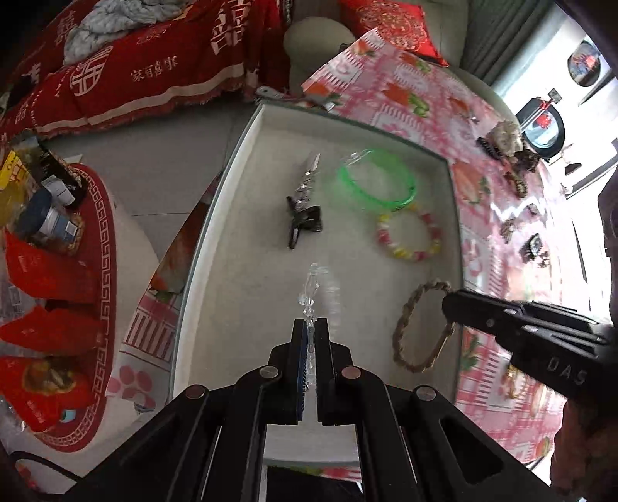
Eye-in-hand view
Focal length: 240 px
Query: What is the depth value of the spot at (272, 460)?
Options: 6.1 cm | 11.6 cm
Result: 11.6 cm
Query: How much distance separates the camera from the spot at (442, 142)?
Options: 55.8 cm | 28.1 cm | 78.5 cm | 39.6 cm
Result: 28.1 cm
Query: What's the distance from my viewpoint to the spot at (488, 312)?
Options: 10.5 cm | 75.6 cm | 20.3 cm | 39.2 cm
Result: 10.5 cm
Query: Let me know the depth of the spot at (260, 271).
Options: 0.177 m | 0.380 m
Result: 0.177 m
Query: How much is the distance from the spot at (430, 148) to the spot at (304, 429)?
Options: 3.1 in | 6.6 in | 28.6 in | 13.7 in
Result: 13.7 in
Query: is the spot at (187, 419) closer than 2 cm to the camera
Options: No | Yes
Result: No
